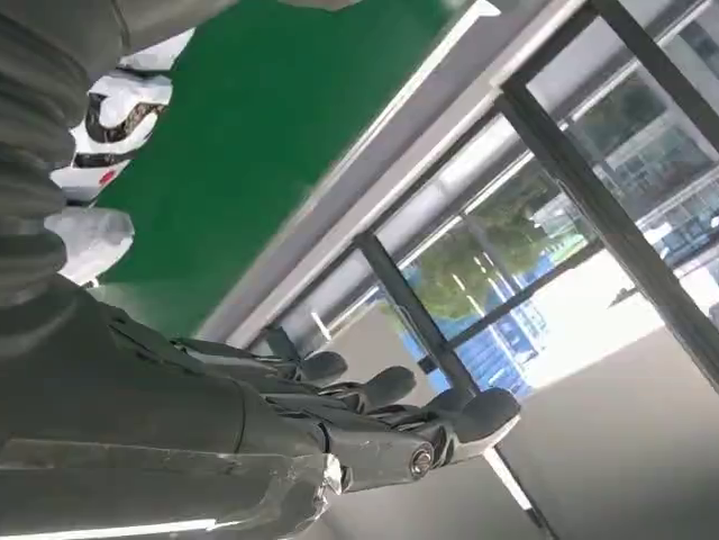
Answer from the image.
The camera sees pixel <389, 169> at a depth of 299 centimeters.
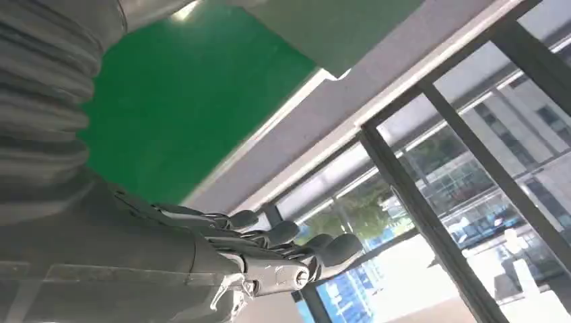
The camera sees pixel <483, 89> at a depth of 221 centimeters.
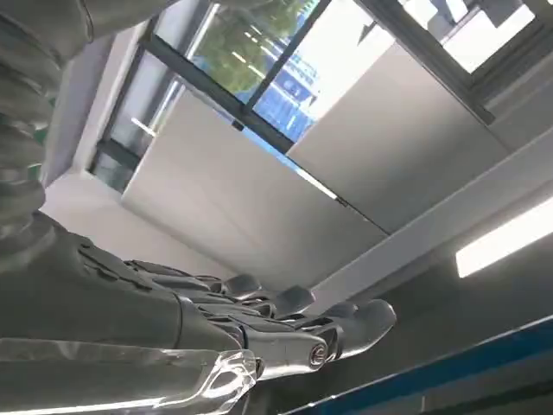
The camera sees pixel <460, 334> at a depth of 271 centimeters.
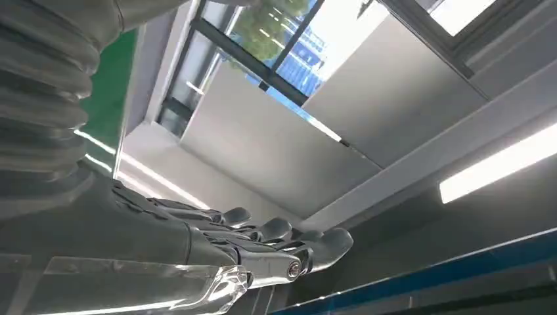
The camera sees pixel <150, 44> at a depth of 280 centimeters.
